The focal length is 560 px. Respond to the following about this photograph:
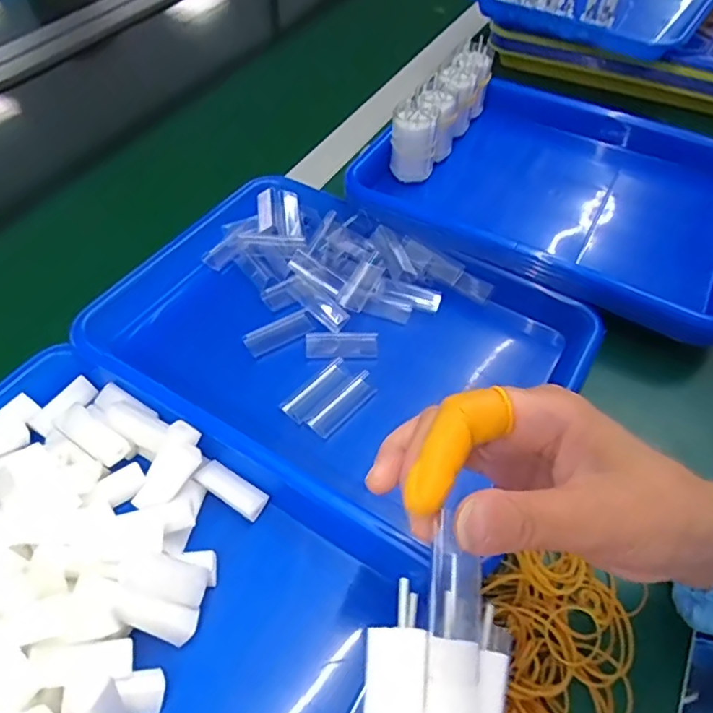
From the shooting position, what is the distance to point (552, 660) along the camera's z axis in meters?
0.305

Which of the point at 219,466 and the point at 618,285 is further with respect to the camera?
the point at 618,285

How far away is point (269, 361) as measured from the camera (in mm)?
424

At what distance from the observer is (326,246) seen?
0.469 meters

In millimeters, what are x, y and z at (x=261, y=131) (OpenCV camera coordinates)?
(-233, -552, 1375)

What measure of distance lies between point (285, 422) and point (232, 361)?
7.1cm

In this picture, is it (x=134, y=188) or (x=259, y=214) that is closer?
(x=259, y=214)

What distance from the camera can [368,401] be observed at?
0.402 m

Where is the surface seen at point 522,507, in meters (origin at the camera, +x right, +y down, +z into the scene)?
(0.058, 0.052, 0.196)

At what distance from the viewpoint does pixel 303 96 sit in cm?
128.2

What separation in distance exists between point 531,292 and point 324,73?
98.0 cm

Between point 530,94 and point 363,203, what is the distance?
0.257 meters

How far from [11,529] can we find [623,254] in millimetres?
497

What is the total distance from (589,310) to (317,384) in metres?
0.219

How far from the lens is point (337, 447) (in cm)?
37.8

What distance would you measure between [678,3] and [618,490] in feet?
3.345

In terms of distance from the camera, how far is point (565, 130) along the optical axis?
0.598 m

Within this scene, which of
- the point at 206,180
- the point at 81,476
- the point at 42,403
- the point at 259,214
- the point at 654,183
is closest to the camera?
the point at 81,476

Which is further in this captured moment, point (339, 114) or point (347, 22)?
point (339, 114)

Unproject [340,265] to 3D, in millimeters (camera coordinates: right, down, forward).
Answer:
(-14, -77, 475)

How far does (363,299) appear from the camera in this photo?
45.0 centimetres

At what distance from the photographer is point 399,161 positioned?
52.4 cm

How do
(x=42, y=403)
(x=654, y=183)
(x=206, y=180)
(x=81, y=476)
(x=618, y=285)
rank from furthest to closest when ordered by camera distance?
(x=206, y=180) > (x=654, y=183) > (x=618, y=285) > (x=42, y=403) > (x=81, y=476)
